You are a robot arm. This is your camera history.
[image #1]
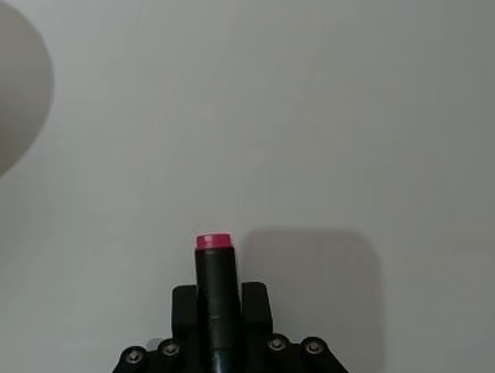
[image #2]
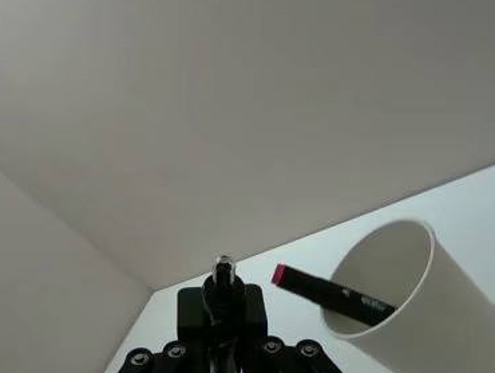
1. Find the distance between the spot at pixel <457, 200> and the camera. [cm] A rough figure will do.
53 centimetres
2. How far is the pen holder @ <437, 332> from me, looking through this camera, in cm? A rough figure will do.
30 centimetres
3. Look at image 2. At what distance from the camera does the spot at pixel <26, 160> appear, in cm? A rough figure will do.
95 centimetres
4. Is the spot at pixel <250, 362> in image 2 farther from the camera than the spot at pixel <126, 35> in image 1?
no
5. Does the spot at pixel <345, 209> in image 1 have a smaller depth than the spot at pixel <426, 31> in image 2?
yes
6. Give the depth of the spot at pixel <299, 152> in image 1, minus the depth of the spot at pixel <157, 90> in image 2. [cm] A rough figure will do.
-44 centimetres
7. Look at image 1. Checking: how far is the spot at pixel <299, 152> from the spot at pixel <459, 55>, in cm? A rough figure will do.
9 centimetres
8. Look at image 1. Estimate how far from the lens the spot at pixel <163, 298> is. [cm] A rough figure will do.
20 centimetres
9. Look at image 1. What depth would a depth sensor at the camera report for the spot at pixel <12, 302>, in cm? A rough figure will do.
19 centimetres
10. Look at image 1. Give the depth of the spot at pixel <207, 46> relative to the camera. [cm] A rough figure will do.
22 centimetres
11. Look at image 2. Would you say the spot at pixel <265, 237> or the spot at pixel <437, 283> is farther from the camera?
the spot at pixel <265, 237>
